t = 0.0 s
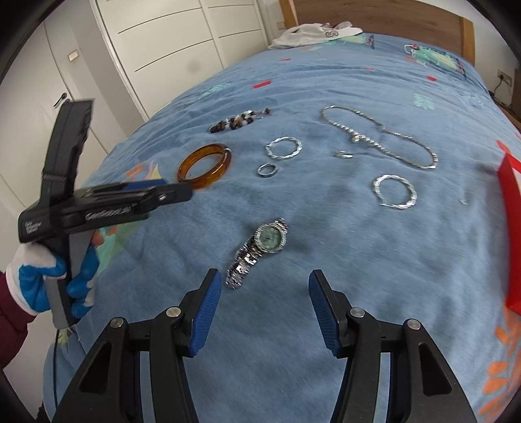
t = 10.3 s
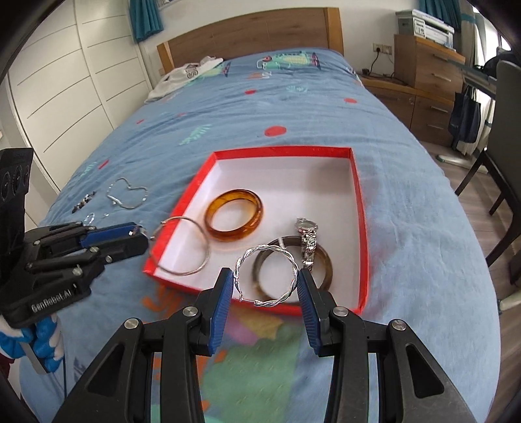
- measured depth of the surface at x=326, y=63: 845 mm
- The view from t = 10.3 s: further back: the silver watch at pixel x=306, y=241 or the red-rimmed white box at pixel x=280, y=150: the red-rimmed white box
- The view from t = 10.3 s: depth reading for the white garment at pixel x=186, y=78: 1036 mm
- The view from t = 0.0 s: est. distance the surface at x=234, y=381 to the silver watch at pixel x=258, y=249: 103 mm
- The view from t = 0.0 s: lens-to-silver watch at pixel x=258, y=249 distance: 158 mm
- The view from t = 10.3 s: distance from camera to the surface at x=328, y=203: 229 mm
